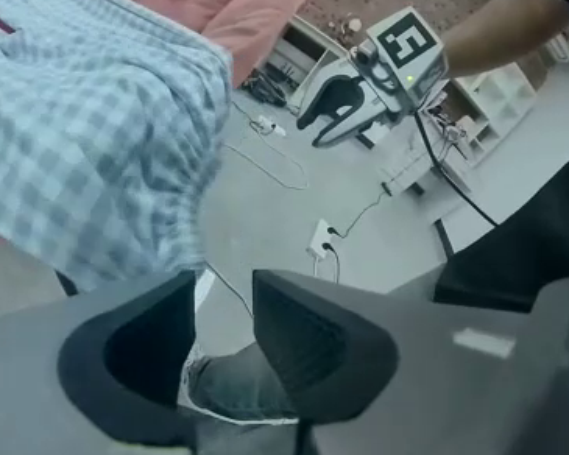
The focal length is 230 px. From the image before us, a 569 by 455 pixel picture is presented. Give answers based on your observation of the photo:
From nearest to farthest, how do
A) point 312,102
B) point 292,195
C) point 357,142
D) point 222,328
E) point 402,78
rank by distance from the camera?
point 402,78 → point 312,102 → point 222,328 → point 292,195 → point 357,142

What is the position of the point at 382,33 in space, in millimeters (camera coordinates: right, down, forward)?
(129, -209, 214)

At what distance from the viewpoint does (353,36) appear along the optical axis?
212.0 cm

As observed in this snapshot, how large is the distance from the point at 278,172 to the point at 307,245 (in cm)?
46.4

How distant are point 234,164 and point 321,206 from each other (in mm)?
610

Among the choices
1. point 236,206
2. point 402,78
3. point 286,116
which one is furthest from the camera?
point 286,116

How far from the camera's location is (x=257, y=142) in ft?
4.665

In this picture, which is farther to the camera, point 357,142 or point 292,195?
point 357,142

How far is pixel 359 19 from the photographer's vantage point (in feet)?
6.563

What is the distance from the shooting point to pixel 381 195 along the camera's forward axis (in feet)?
7.479

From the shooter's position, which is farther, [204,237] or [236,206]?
[236,206]

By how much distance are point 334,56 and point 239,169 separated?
5.861 feet

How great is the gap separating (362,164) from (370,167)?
0.149 meters

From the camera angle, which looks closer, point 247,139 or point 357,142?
point 247,139

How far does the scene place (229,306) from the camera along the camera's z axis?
2.658ft

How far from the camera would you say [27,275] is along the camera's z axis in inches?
16.81

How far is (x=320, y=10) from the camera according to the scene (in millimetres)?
1983

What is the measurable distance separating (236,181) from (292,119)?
1186mm

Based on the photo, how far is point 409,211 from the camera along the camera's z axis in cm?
258.5

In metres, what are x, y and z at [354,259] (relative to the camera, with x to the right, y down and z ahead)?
(0.403, 0.190, 1.436)

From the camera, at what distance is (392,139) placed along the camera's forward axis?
262.8 cm

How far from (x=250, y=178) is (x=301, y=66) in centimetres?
205.3

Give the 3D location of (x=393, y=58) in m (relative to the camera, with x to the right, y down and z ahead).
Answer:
(0.134, -0.175, 0.218)
